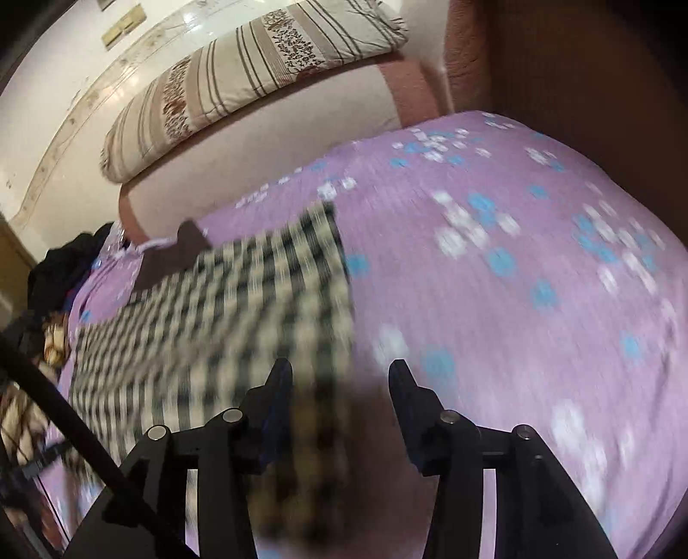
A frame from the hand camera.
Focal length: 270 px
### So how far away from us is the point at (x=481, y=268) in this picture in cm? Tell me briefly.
I'd say 18.0cm.

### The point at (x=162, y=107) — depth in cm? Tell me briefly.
I'd say 35.5cm.

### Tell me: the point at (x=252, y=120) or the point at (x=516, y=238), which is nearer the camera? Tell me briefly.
The nearer one is the point at (x=516, y=238).

